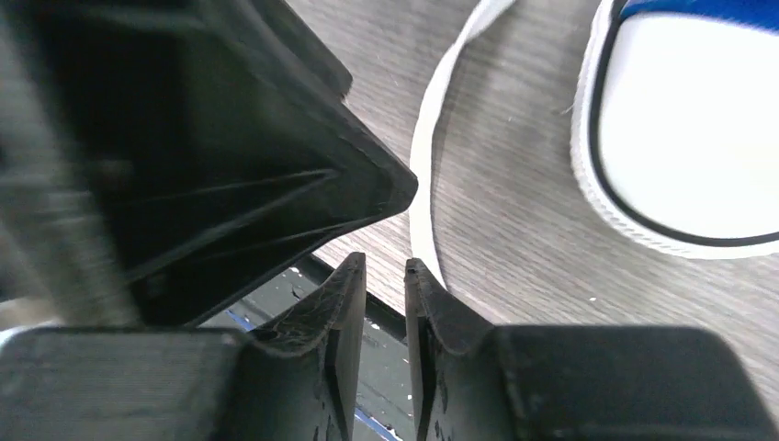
How far must I translate sideways so my jaws align with the blue shoe, in centimetres? -> Right 7.2 centimetres
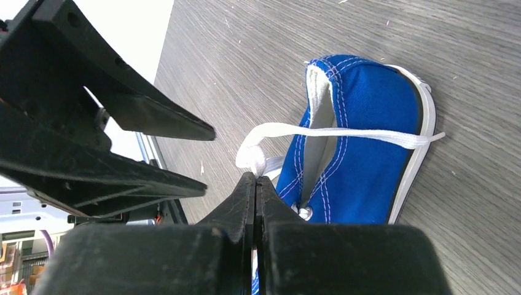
How far must I translate sideways so my jaws align with the shoe @ [348, 168], in centimetres? -> Right 5.7 centimetres
